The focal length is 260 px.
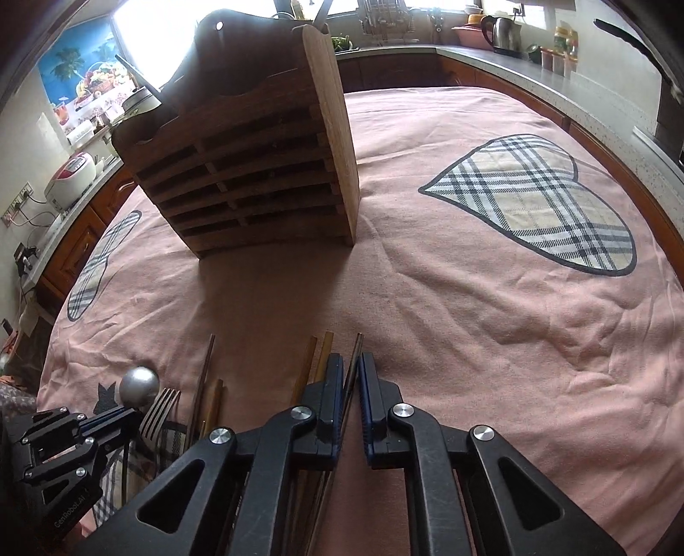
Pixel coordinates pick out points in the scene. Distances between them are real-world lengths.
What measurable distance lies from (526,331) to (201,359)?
0.19 m

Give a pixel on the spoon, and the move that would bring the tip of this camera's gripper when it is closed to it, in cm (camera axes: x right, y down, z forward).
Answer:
(139, 382), offset (-14.4, 2.5, 0.2)

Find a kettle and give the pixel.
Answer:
[500,31]

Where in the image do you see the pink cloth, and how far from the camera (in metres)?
(470, 320), 0.126 metres

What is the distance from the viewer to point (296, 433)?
7.3cm

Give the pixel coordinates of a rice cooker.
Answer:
[70, 179]

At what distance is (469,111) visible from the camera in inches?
11.19

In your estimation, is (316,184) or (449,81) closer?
(316,184)

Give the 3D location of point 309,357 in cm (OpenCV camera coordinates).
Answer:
(-1.9, 3.2, 13.1)

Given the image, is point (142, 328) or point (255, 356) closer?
point (255, 356)

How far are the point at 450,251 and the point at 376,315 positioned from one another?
0.208ft

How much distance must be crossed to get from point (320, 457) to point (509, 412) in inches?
3.31

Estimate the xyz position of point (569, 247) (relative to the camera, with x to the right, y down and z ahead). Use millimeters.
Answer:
(152, -32, 130)

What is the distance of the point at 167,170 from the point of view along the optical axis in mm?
128

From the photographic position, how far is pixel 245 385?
0.420 feet

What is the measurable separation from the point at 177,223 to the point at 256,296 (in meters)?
0.09

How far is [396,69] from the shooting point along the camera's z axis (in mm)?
841

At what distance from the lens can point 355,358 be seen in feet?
0.41

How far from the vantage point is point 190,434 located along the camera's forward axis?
0.375ft

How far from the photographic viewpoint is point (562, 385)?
9.1cm

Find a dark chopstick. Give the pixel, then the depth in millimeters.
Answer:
(354, 354), 127 millimeters
